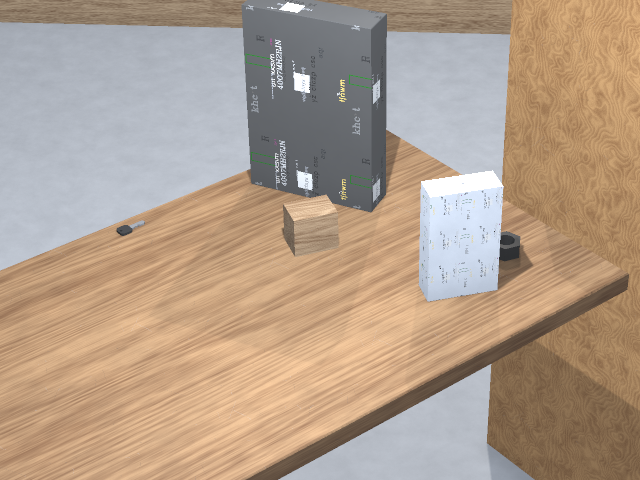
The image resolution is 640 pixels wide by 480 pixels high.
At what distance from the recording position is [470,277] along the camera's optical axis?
1.890 metres

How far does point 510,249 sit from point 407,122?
6.927ft

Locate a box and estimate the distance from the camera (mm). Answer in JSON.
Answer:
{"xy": [460, 235], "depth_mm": 1848}

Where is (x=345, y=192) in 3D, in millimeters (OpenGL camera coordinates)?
(36, 68, -2076)

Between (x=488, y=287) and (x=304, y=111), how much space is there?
14.37 inches

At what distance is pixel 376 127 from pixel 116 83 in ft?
7.794

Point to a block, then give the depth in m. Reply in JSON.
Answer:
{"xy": [310, 225], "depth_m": 1.966}

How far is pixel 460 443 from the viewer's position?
9.666ft

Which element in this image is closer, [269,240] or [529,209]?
[269,240]

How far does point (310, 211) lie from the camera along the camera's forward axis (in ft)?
6.471

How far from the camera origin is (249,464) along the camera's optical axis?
164.6cm

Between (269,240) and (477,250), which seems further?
(269,240)

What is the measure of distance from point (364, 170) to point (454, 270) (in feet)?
0.789

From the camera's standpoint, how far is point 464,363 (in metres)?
1.794

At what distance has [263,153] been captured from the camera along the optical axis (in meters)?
2.105

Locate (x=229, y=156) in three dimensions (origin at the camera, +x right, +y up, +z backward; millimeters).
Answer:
(-243, 224, -3910)

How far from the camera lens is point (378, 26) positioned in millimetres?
1935

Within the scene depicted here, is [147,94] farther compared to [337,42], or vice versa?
[147,94]

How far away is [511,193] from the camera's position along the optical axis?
2588 millimetres
